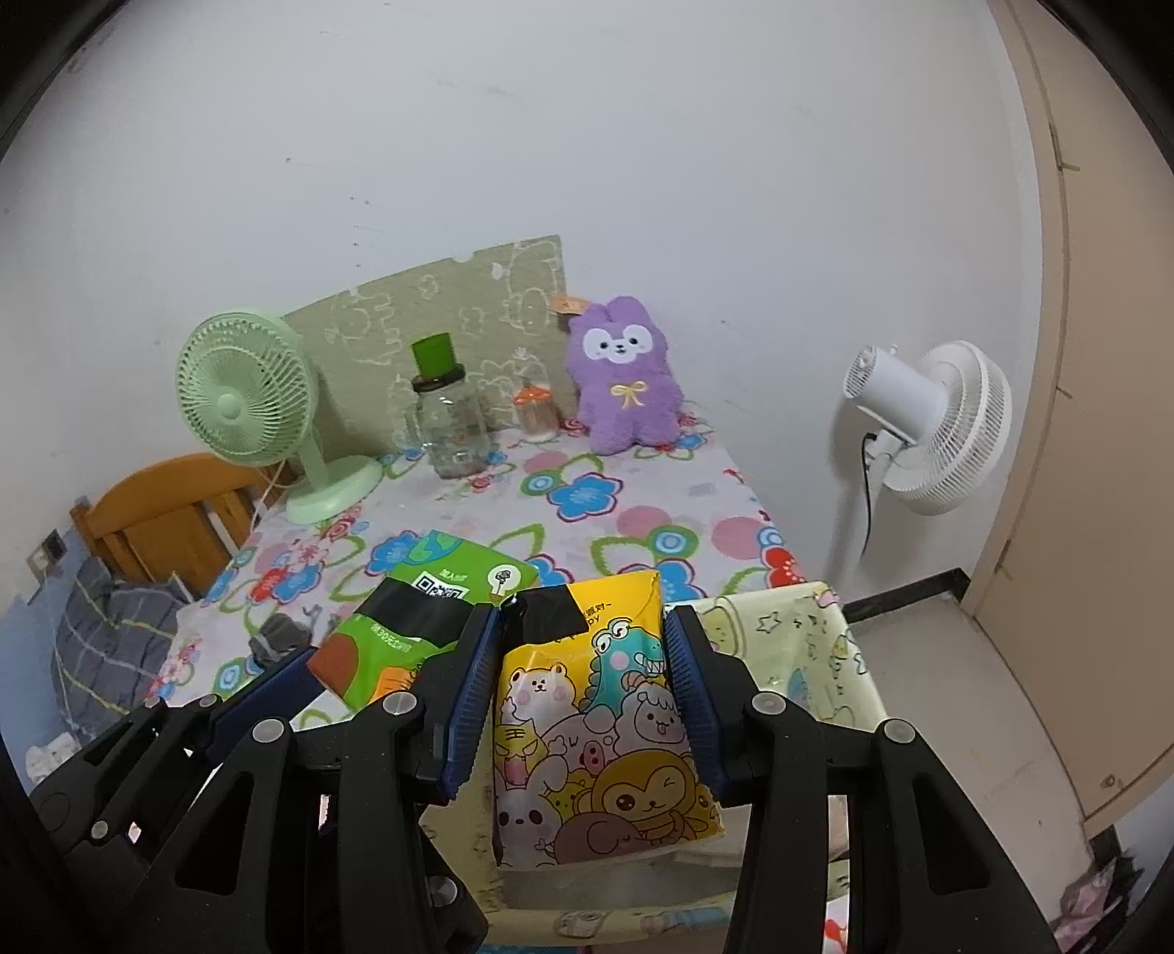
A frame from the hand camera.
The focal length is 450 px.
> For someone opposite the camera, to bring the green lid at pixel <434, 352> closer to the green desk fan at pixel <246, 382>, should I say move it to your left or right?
Right
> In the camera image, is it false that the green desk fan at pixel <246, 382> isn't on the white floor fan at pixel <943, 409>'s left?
Yes
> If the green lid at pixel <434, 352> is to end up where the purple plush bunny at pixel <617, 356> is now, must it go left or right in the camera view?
Right
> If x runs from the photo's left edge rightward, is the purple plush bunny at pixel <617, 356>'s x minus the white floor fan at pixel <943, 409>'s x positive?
No
